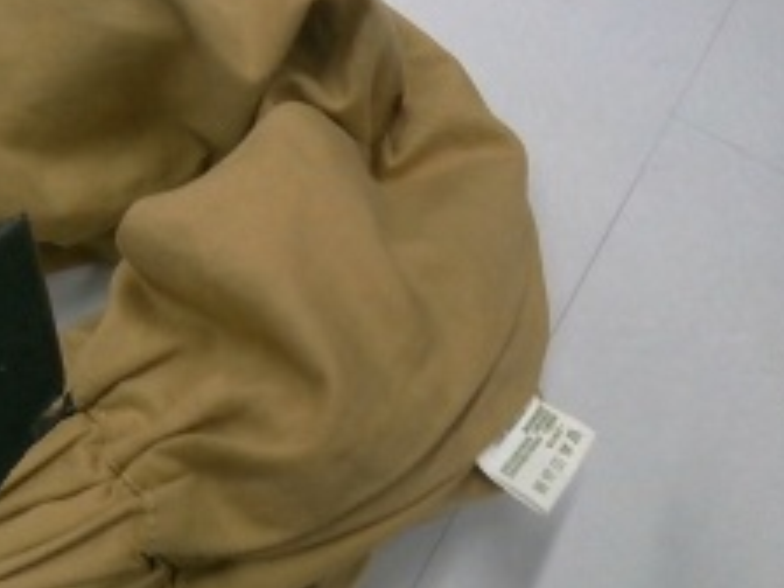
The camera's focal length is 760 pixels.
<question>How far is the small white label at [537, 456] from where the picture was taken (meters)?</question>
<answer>Roughly 0.162 m</answer>
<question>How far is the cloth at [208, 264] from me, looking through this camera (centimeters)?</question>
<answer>Roughly 14.7 cm</answer>
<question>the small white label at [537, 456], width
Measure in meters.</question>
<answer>Roughly 0.016 m</answer>
